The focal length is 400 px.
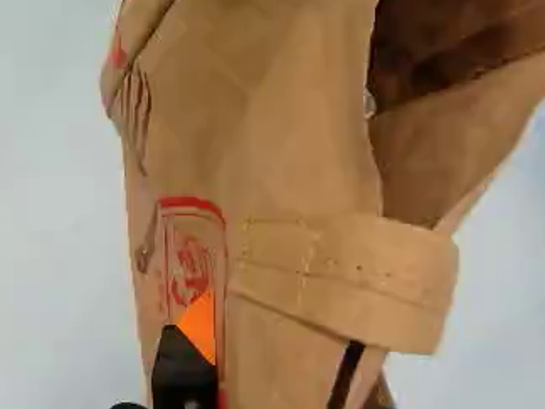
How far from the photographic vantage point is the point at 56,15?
1289 millimetres

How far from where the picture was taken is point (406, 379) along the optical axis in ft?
3.644

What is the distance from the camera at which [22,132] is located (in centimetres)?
120.9

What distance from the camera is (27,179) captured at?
1.180 meters

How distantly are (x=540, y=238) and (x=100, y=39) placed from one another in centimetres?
141.0

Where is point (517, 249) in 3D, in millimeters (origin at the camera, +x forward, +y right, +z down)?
(1186, 654, 128)

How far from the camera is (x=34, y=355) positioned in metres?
1.076

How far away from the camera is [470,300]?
45.46 inches

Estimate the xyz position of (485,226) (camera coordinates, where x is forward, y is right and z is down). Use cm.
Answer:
(119.5, 57.3, 6.5)

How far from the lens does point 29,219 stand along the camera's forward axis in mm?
1155

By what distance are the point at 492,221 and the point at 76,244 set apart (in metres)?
1.185

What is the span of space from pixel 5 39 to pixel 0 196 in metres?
0.521

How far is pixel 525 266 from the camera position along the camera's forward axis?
117.9 cm

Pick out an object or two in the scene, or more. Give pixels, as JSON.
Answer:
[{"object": "flat paper handle", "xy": [347, 280]}]

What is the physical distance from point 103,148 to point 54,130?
0.174 m
